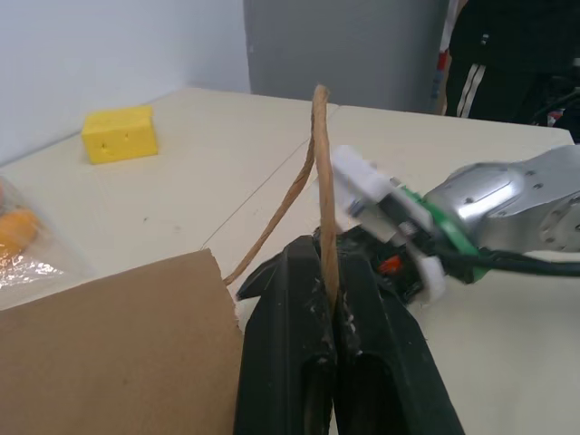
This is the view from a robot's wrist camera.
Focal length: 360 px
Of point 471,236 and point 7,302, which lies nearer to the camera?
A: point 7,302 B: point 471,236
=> B
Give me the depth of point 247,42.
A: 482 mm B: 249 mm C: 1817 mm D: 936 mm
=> D
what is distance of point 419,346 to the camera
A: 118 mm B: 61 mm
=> B
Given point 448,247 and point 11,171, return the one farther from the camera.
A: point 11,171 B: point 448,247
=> A
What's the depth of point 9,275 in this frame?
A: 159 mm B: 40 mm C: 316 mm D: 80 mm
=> C
